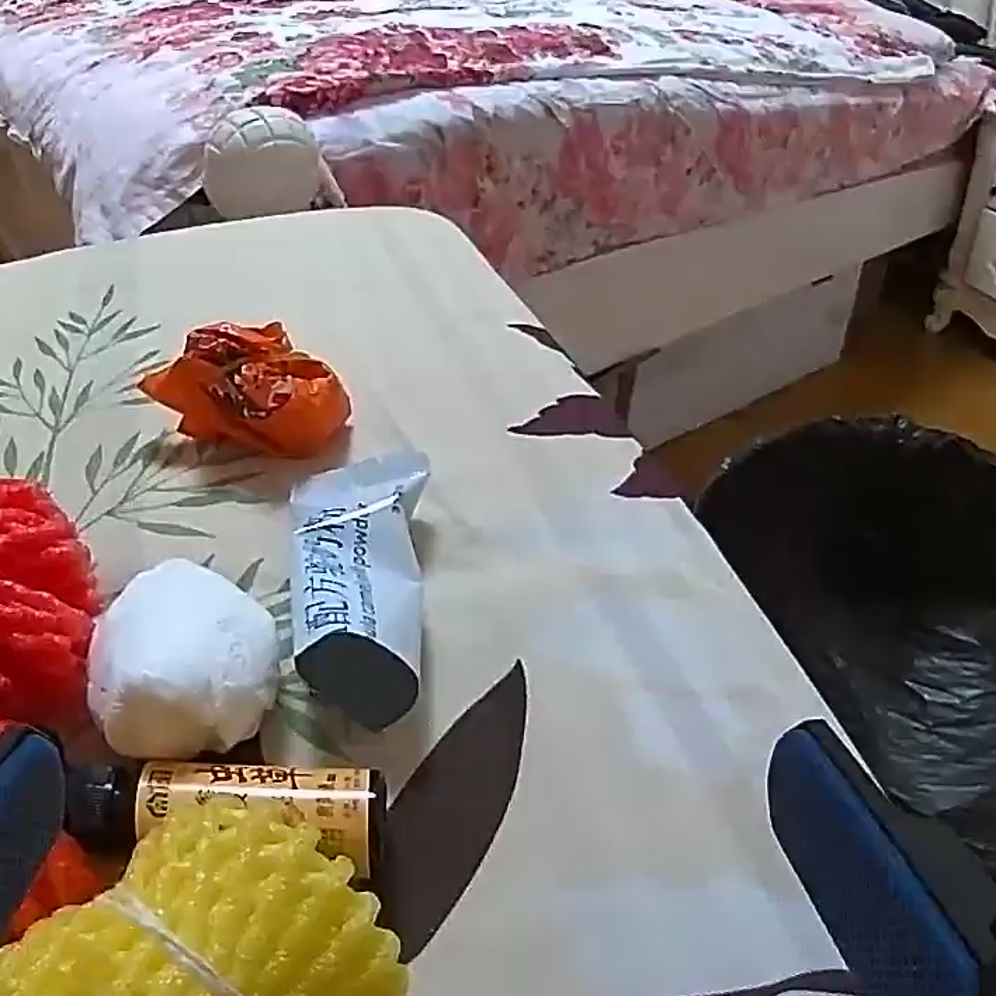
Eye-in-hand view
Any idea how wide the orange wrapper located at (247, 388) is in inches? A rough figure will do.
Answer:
2
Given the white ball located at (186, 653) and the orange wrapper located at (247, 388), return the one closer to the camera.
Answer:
white ball
